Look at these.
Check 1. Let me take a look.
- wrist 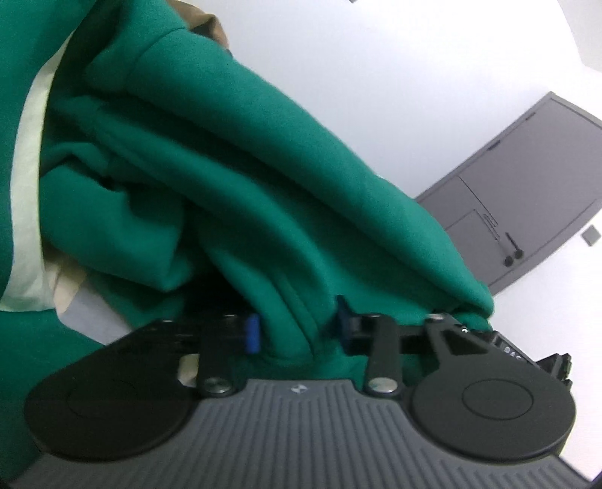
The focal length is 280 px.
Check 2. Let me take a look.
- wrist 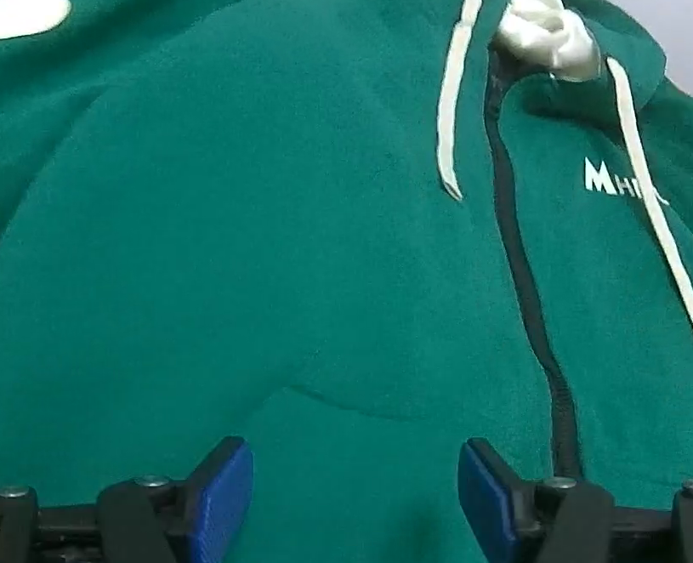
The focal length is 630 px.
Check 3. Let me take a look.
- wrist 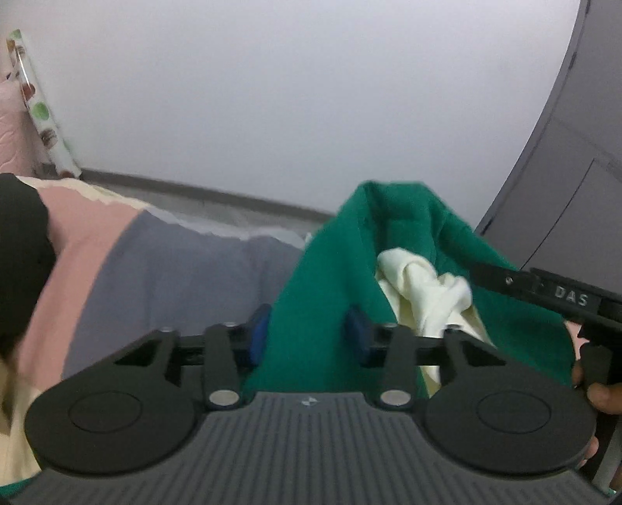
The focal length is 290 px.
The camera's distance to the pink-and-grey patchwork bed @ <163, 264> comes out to 0.20 m.
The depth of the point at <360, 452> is 0.05 m.
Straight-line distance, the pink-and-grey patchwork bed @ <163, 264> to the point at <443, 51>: 1.15 m.
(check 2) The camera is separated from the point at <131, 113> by 0.25 m.
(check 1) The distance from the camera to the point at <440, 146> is 1.63 m.
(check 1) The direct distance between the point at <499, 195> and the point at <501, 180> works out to 0.12 m.
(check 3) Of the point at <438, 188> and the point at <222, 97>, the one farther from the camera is the point at <438, 188>.
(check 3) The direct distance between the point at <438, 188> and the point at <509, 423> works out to 1.38 m.
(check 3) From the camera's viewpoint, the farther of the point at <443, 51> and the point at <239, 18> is the point at <443, 51>.
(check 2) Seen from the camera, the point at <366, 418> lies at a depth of 0.23 m.
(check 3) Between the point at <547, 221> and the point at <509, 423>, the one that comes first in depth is the point at <509, 423>.
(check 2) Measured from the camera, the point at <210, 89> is 0.28 m away.
